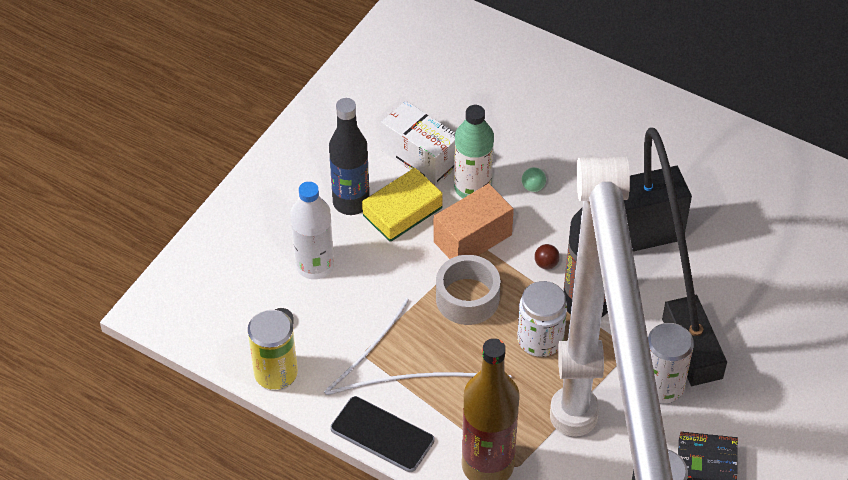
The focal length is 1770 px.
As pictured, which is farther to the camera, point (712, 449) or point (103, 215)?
point (103, 215)

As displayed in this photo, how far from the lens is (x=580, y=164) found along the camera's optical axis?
214.4 cm

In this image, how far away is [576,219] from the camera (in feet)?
8.409

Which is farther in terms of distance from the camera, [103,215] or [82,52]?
[82,52]

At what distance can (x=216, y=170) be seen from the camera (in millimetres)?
3800

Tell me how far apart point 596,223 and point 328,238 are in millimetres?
673

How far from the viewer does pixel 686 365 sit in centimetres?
254.6

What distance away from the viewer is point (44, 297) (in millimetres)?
3598

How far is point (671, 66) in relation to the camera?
2.967 meters

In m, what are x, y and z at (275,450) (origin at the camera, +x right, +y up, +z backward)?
(-0.284, -0.403, -3.380)

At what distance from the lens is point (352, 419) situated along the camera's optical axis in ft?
8.492

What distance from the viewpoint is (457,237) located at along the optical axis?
8.898 ft

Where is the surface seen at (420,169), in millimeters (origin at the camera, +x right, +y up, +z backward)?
(-6, 114, -2860)

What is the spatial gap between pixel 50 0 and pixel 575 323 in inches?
84.33

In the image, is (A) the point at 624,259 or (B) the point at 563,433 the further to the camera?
(B) the point at 563,433

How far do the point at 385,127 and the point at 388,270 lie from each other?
0.808 ft

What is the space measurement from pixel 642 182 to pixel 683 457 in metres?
0.444
